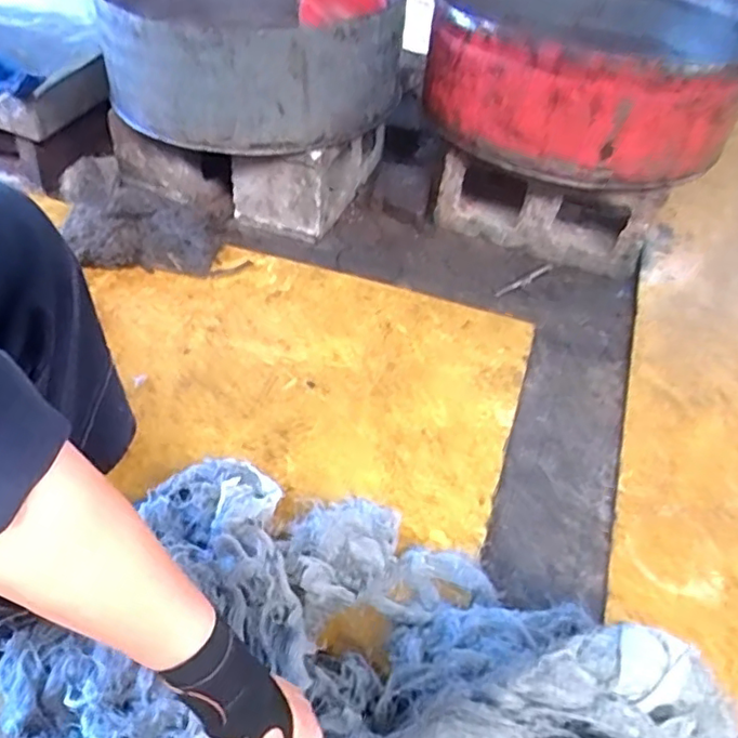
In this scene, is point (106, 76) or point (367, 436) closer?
point (367, 436)

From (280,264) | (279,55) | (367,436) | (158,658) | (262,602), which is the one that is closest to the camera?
(158,658)

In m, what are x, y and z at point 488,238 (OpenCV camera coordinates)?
(0.227, -0.250, 1.259)

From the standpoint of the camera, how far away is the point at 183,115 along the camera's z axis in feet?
3.609

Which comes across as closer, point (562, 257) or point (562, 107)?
point (562, 107)

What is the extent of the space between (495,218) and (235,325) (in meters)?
0.538

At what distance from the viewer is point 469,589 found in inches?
29.33

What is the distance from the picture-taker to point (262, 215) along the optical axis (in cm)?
125.0

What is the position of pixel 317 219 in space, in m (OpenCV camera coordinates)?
(-0.097, -0.279, 1.200)

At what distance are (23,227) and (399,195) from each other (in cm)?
97.9

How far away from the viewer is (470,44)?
103.2cm

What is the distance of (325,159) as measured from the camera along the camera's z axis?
3.766 ft

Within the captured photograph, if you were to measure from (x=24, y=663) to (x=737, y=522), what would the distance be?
84.9cm

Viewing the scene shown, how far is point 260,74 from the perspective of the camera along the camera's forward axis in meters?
1.015

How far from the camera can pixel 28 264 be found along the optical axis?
16.06 inches

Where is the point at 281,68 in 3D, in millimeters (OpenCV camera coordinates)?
(-138, -470, 1011)

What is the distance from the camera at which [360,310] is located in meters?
1.095

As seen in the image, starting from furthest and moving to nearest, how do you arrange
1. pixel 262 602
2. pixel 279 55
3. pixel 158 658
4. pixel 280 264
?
1. pixel 280 264
2. pixel 279 55
3. pixel 262 602
4. pixel 158 658

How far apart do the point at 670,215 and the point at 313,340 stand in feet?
2.718

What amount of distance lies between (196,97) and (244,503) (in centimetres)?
70.7

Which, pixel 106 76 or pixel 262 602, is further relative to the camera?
pixel 106 76

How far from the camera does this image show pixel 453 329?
42.25 inches

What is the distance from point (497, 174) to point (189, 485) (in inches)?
29.27
